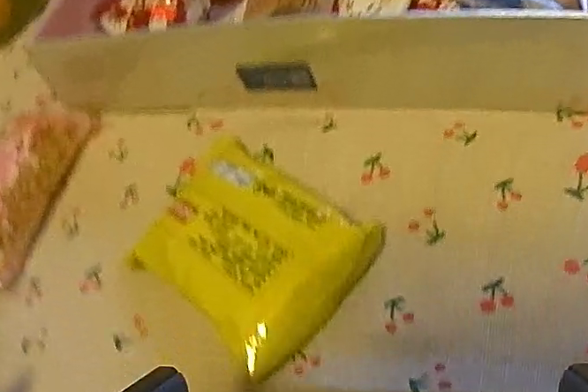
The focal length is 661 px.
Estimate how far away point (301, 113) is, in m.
0.264
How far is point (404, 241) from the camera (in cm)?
21.8
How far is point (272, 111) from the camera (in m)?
0.269
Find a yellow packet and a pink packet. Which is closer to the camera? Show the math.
Yellow packet: pixel (259, 252), depth ≈ 20.0 cm
Pink packet: pixel (16, 199), depth ≈ 25.0 cm
Depths: 20.0 < 25.0
Closer: yellow packet
